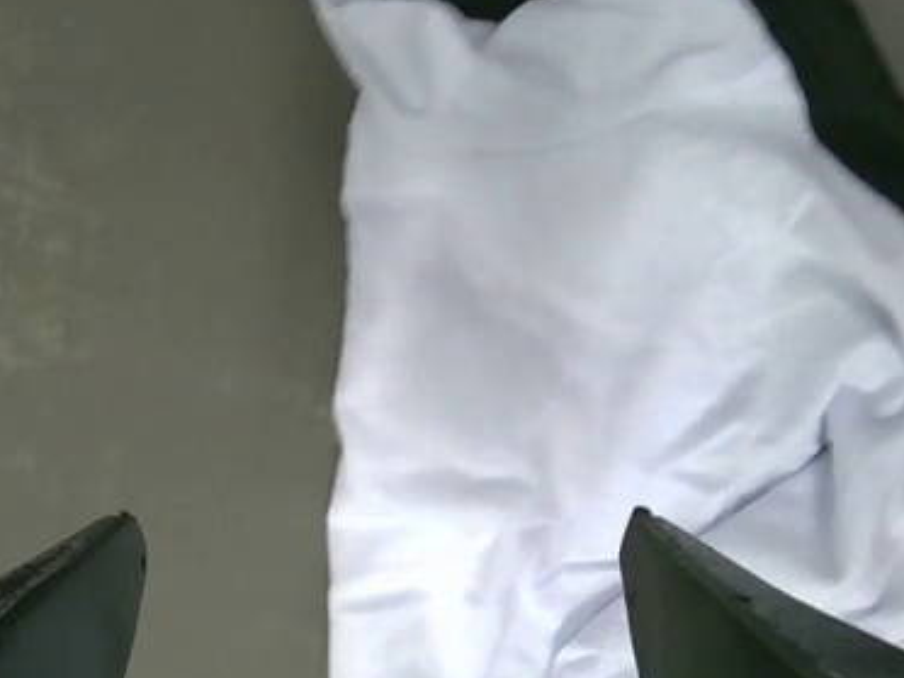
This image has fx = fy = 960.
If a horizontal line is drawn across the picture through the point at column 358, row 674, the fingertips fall above it.
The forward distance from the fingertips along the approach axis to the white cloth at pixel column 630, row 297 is 0.07 metres.
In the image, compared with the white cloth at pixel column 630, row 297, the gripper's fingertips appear lower.
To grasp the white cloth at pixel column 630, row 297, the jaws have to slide right.
